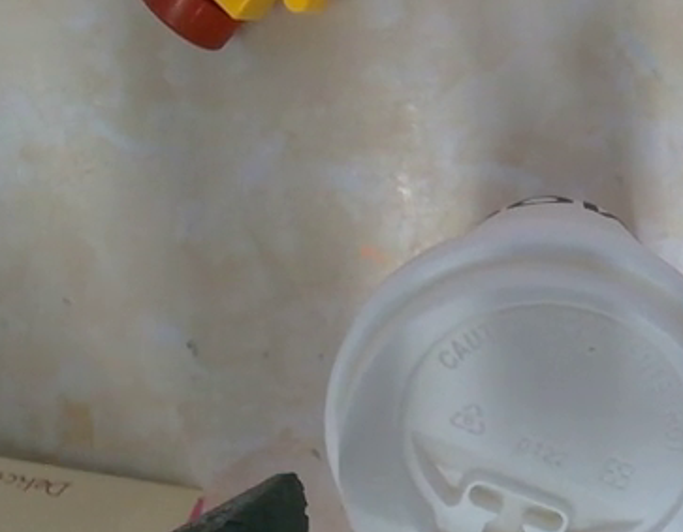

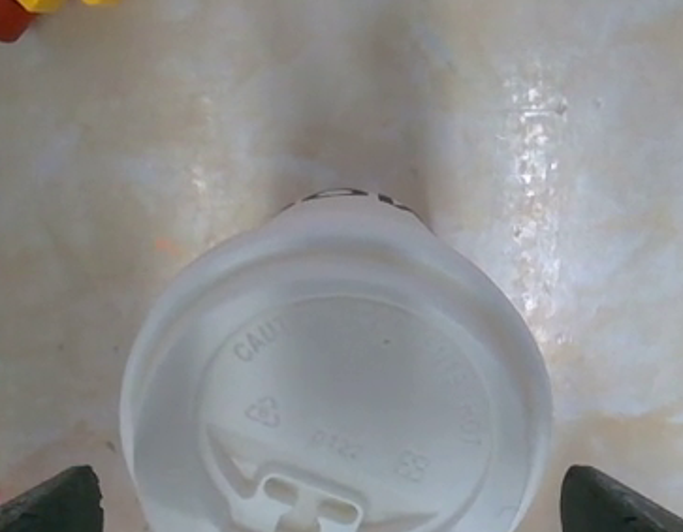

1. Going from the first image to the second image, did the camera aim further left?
no
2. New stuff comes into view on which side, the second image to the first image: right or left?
left
